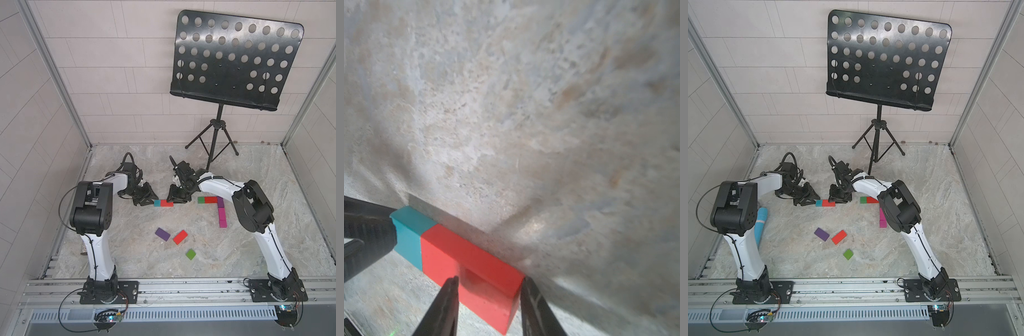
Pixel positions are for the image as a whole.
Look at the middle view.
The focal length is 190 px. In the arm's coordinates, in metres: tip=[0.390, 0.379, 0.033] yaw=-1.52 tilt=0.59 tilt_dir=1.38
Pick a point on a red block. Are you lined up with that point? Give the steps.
Red block: at (468, 252)
Where the gripper would land: (489, 283)
Offset right in the image ~ -0.016 m
Offset up in the image ~ 0.008 m
Image right, in the arm's axes = (cos(yaw), sin(yaw)) = (cos(-1.52), sin(-1.52)) = (0.051, -0.999)
Image up, in the arm's axes = (-sin(yaw), cos(yaw)) = (0.999, 0.051)
Move = offset right * image right + offset up * image up = -0.016 * (0.051, -0.999) + 0.008 * (0.999, 0.051) = (0.007, 0.016) m
Goal = tip + move = (0.390, 0.379) + (0.007, 0.016) = (0.397, 0.395) m
Length of the move = sqrt(0.007**2 + 0.016**2) = 0.017 m
Lined up (within 0.02 m)? 0.017 < 0.02, so yes
